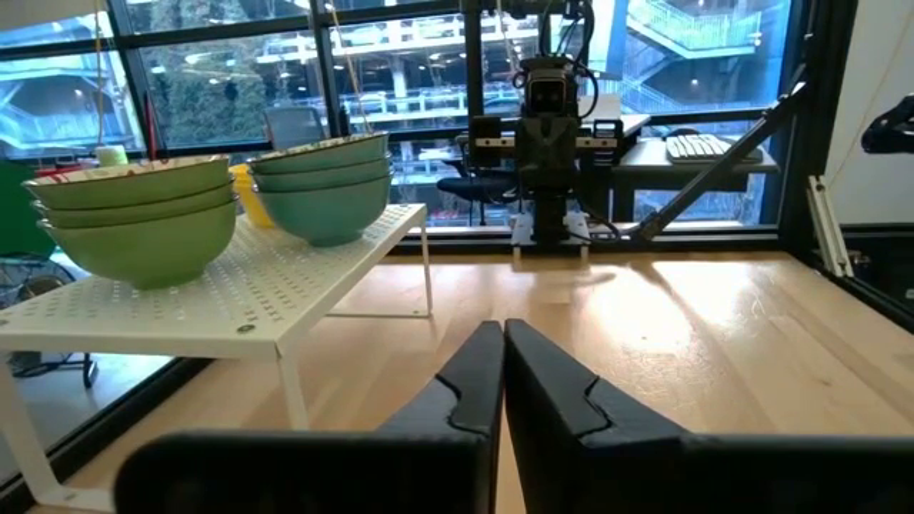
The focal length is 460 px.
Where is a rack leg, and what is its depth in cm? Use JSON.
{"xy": [23, 437], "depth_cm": 31.1}
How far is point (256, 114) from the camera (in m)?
3.474
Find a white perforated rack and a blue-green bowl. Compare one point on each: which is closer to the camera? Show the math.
White perforated rack: at (246, 311), depth ≈ 27.0 cm
Blue-green bowl: at (334, 177), depth ≈ 35.4 cm
Depths: 27.0 < 35.4
Closer to the camera: white perforated rack
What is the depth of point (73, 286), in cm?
34.0
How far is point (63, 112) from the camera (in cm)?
363.1
